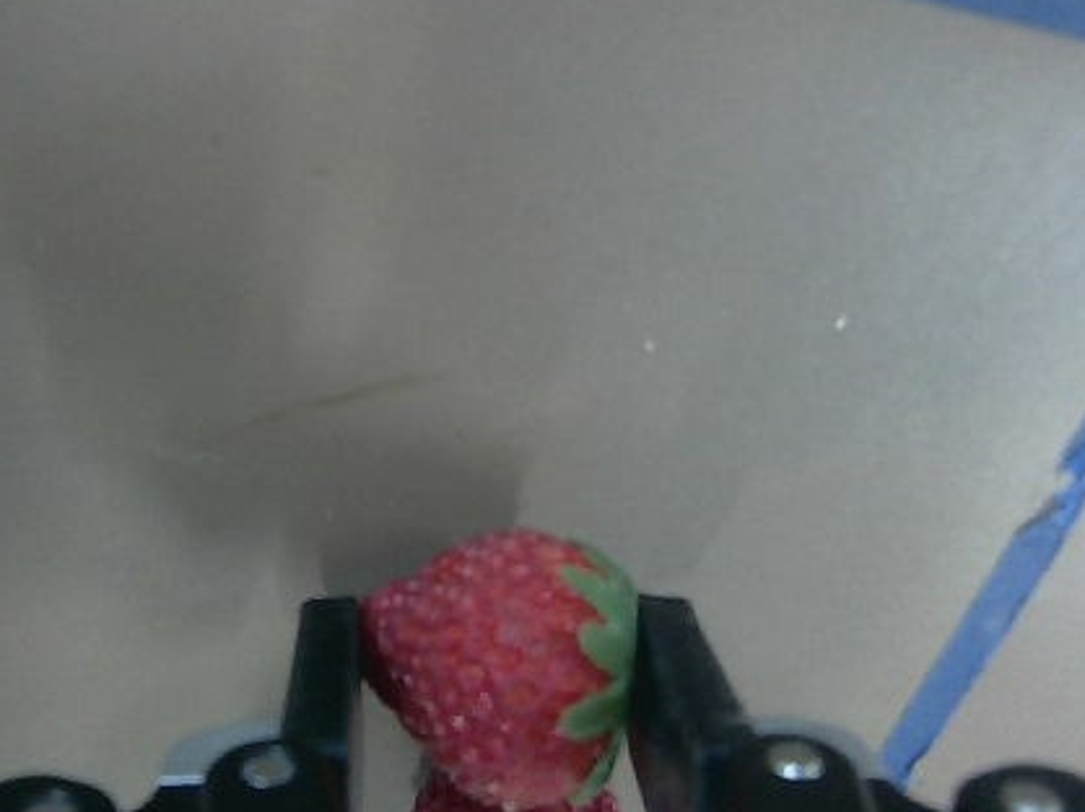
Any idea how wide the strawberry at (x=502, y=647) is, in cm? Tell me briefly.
The strawberry at (x=502, y=647) measures 3.0 centimeters across.
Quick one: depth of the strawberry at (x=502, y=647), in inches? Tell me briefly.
The strawberry at (x=502, y=647) appears at a camera distance of 5.3 inches.
